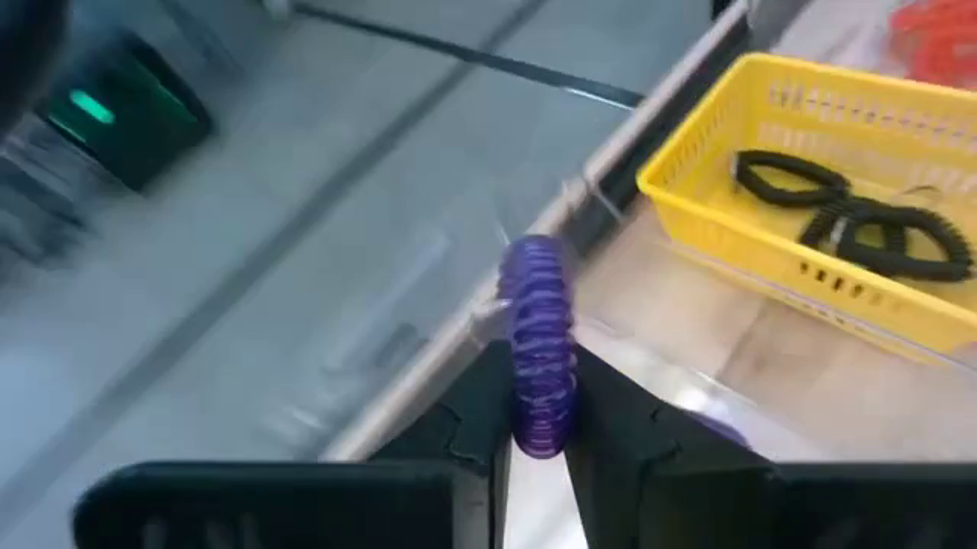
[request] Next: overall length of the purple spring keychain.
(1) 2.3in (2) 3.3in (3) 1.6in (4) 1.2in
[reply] 3
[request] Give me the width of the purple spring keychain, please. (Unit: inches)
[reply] 0.4in
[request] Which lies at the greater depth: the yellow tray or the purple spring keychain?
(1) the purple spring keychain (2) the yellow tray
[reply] 2
